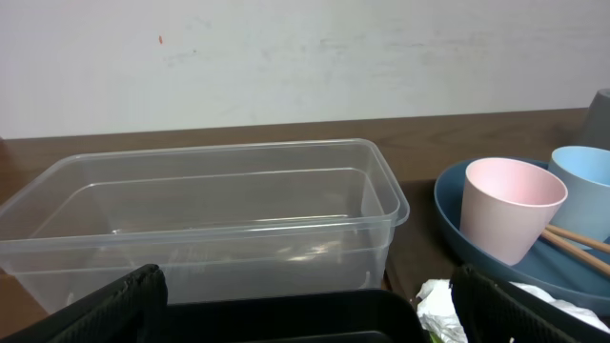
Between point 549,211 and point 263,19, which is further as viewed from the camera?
point 263,19

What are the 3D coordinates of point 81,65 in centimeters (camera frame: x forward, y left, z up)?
(52.9, 39.0, 18.4)

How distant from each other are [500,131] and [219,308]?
56.0cm

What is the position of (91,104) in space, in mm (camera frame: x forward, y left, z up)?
(565, 397, 125)

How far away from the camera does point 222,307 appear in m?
0.224

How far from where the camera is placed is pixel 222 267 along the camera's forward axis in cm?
23.7

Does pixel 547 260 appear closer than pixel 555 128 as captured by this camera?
Yes

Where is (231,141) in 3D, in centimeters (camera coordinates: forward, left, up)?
(55.4, 13.6, 5.5)

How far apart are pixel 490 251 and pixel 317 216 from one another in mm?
177

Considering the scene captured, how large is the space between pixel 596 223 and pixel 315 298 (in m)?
0.266

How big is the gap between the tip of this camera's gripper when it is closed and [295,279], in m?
0.169

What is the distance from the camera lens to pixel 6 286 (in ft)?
0.967

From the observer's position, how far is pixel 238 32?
0.521 metres

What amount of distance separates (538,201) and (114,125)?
2.187ft

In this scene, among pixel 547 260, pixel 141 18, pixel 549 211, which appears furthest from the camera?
pixel 141 18

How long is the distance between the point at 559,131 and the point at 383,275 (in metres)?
0.491

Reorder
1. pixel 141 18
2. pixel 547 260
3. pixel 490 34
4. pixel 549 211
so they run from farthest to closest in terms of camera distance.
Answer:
pixel 490 34 → pixel 141 18 → pixel 547 260 → pixel 549 211

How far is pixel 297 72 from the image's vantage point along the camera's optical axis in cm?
56.3

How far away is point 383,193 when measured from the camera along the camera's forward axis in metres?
0.269

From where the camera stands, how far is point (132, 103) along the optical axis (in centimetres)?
56.9

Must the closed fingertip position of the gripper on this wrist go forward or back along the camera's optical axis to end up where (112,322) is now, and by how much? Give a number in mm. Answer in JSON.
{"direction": "back", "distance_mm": 24}

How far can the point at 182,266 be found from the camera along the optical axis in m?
0.231

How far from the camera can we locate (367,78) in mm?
577

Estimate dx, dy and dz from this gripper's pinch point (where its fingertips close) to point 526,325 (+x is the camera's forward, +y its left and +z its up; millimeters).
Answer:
(-29, -48, 1)

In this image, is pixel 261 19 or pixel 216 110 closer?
pixel 261 19

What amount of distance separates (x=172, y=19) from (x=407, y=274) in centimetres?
51.4

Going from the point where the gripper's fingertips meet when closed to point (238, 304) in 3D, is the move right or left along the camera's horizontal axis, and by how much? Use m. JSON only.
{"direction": "left", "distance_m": 0.049}
